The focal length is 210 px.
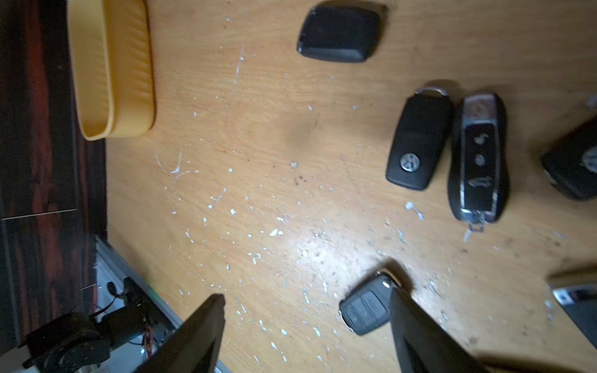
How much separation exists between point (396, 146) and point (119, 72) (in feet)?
1.338

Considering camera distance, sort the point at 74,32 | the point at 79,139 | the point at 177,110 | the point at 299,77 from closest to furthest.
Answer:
the point at 299,77, the point at 177,110, the point at 74,32, the point at 79,139

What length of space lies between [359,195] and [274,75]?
0.154 m

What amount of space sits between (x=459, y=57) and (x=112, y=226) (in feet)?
2.400

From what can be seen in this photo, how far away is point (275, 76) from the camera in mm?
231

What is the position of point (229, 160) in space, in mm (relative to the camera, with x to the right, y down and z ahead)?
(-98, -30, 281)

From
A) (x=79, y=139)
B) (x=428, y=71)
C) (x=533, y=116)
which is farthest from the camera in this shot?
(x=79, y=139)

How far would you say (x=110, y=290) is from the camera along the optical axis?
1.547 ft

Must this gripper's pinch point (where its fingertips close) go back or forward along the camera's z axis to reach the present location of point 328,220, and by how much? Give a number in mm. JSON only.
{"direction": "forward", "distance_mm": 115}

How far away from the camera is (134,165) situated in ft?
1.436

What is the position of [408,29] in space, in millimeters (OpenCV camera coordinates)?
(82, -111, 161)

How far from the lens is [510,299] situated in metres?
0.142

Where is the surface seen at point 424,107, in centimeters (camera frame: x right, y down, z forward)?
(8.6, -5.0, 14.6)

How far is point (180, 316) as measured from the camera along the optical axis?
1.269ft

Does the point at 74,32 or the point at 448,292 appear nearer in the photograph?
the point at 448,292

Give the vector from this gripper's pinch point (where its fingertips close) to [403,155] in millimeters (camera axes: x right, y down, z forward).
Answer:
(74, -71, 59)

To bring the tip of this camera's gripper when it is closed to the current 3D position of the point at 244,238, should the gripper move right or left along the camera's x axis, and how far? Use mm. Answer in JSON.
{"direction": "left", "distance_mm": 77}

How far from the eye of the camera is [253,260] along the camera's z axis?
0.272 metres

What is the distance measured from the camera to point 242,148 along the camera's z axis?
10.49 inches

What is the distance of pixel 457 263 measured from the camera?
0.156 meters

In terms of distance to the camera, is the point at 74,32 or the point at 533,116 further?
the point at 74,32

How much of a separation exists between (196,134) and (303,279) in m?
0.247

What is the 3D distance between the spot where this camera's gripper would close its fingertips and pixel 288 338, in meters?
0.199

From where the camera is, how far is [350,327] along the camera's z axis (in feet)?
0.633

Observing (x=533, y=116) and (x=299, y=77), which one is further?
(x=299, y=77)

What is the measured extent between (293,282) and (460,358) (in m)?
0.197

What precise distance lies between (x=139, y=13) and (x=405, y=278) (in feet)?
1.703
